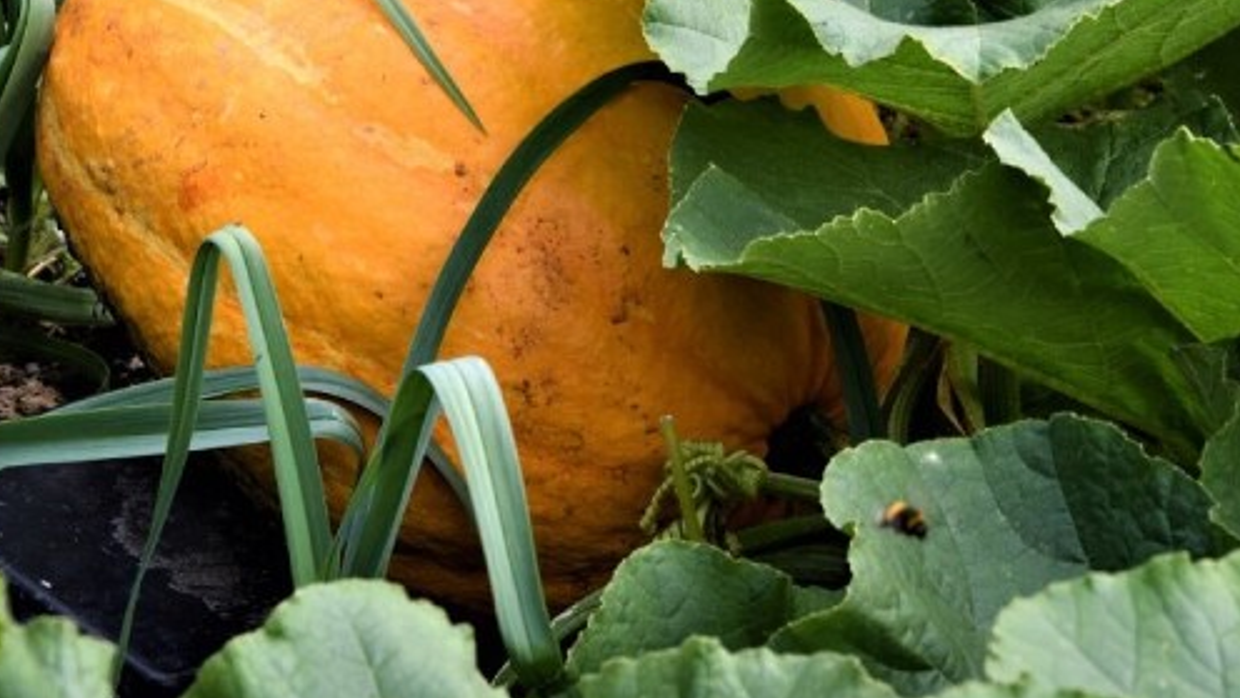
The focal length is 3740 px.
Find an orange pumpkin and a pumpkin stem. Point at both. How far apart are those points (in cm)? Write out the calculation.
Orange pumpkin: at (398, 186), depth ≈ 134.2 cm
Pumpkin stem: at (711, 486), depth ≈ 133.8 cm
Gap across the image ≈ 15.5 cm
Depth gap = 134.2 − 133.8 = 0.4 cm
Distance = √(gap across the image² + depth gap²) = √(15.5² + 0.4²) = 15.5 cm
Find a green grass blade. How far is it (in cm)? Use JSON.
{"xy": [436, 316], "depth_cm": 130.5}
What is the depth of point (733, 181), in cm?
128.9
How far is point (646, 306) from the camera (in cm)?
134.8
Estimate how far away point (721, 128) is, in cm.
132.0
